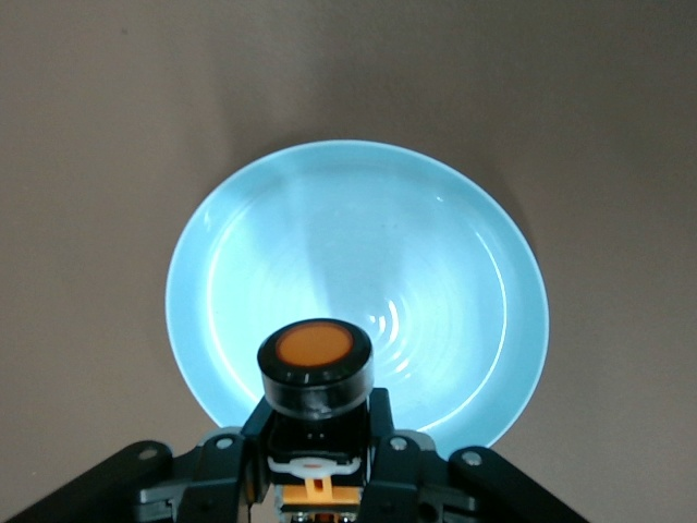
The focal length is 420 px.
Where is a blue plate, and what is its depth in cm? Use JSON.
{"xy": [368, 234], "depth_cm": 19.9}
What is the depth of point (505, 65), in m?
0.175
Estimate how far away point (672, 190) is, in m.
0.182
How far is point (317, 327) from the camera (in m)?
0.137
